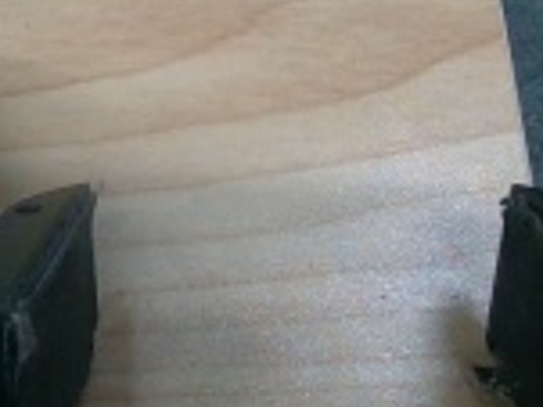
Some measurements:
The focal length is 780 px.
### Could you check which is nearer to the camera, the point at (526, 318) or the point at (411, 210)?
point at (526, 318)

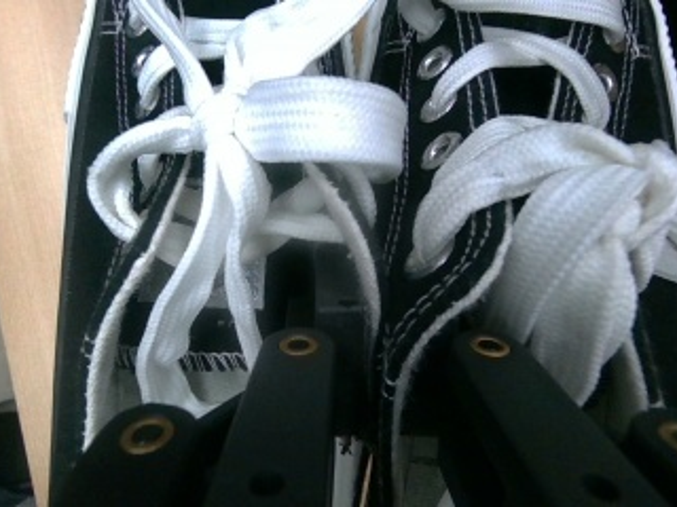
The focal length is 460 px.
### Could you check which is nearer to the camera, the point at (441, 305) or the point at (123, 45)?
point at (441, 305)

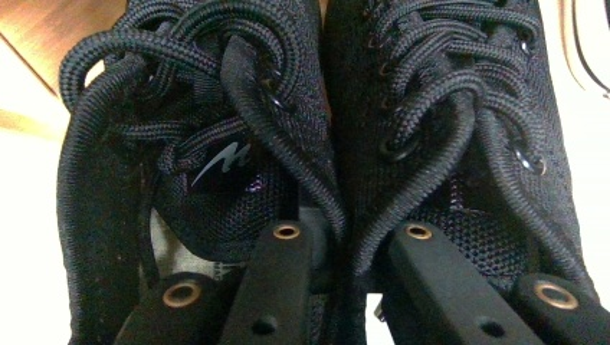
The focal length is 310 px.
### Could you check which is nearer to the camera, the point at (35, 203) or the point at (266, 262)?
point at (266, 262)

